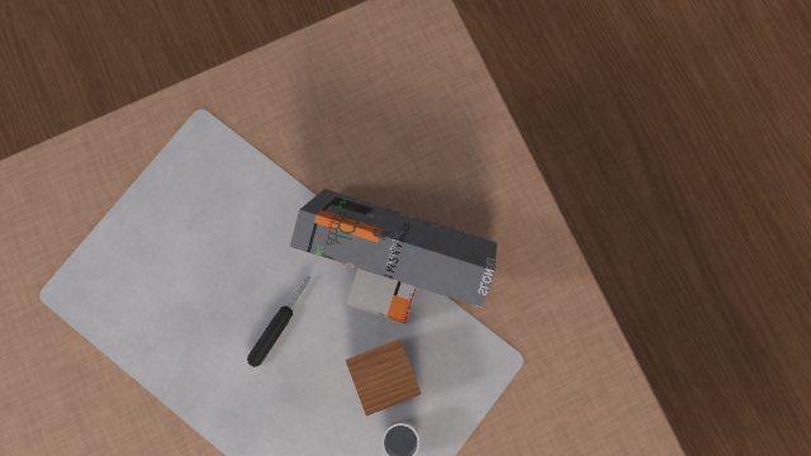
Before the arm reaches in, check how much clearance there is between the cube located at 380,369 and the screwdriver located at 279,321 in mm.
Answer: 62
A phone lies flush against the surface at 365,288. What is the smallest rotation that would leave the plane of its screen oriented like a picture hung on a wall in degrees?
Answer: 90
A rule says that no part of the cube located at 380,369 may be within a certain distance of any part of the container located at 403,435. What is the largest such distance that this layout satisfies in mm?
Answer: 15
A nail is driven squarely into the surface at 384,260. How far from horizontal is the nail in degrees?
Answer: 65
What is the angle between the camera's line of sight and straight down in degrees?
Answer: 10
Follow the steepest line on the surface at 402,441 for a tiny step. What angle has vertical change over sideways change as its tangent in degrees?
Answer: 0
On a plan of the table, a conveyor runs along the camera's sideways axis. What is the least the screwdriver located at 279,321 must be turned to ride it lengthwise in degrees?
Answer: 57
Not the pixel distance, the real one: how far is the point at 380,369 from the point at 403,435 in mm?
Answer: 73
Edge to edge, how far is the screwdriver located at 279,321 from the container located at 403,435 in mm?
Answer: 121
